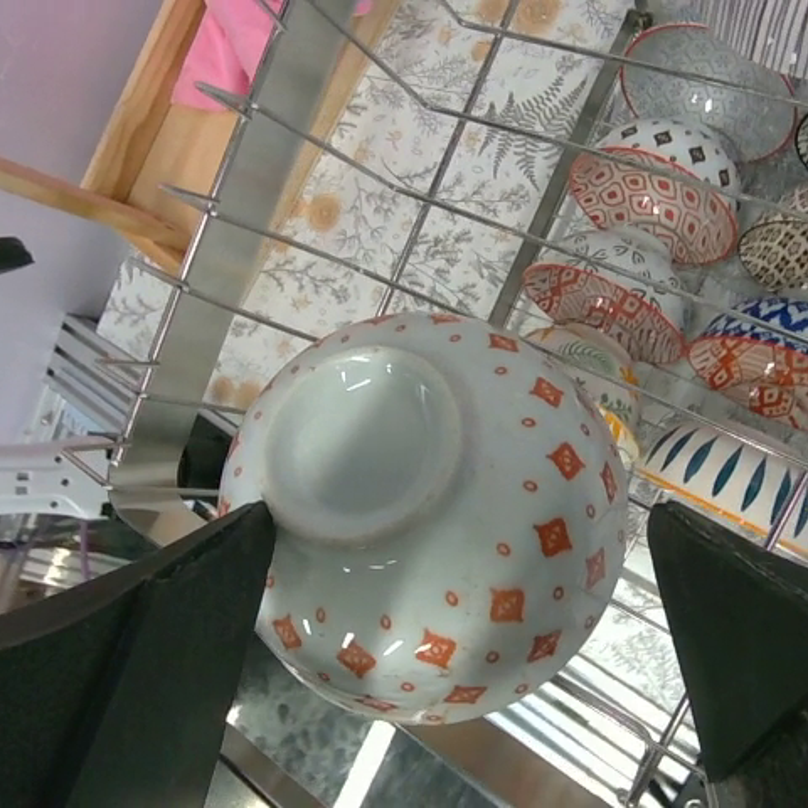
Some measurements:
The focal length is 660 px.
Between the red-rimmed bowl located at (620,194) and the dish rack, the one that lies farther from the camera is the red-rimmed bowl.
The longest side of the red-rimmed bowl located at (620,194) is approximately 4.5in.
